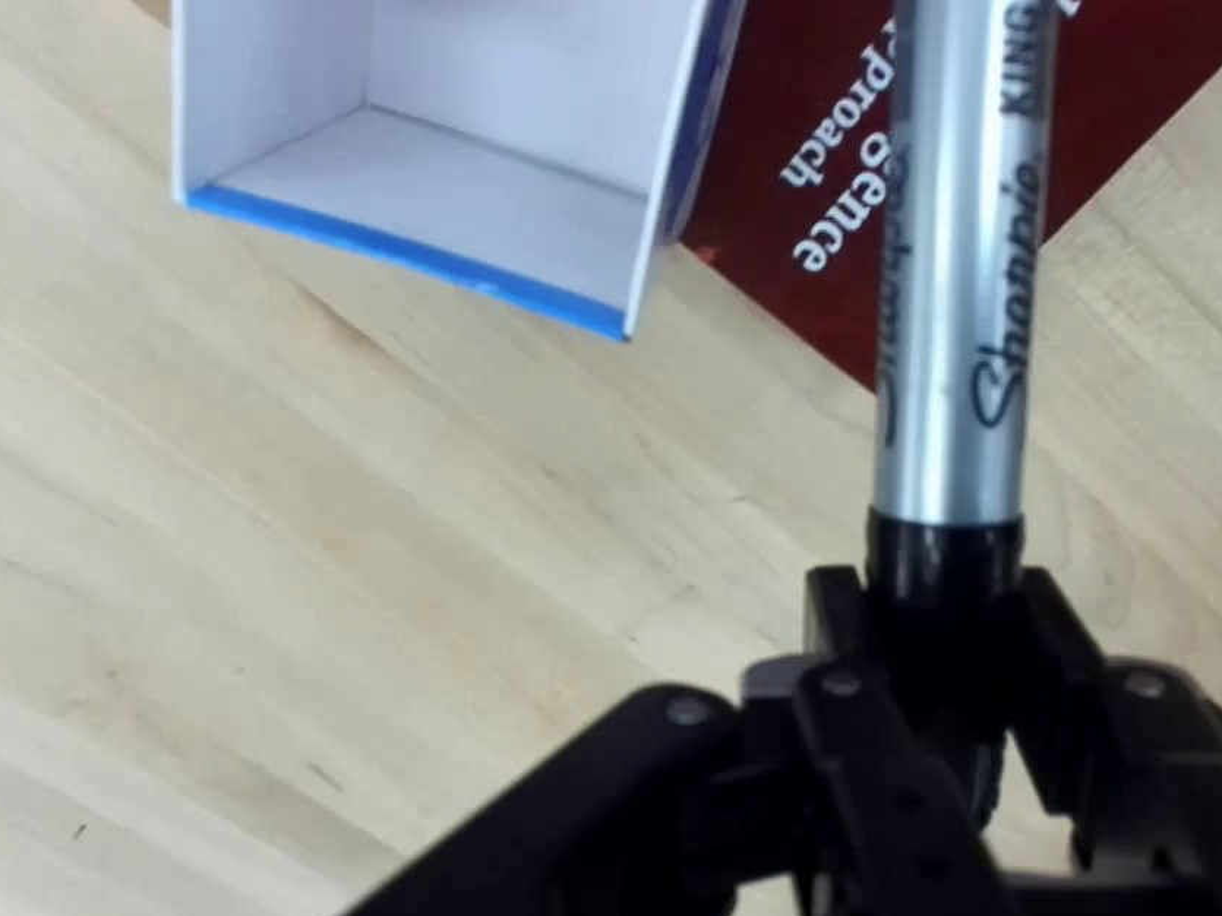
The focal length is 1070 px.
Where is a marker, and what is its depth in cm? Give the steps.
Position in the image: (962, 321)
Edges: (879, 295), (1033, 306)
Apparent span = sqrt((1033 - 879)^2 + (306 - 295)^2) = 154 px
True span: about 2.0 cm
Depth = focal length * true span / apparent span = 1070 * 2.0 / 154 = 13.9 cm
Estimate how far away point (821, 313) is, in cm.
30.0
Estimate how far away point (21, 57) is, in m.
0.317
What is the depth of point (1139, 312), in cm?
32.9
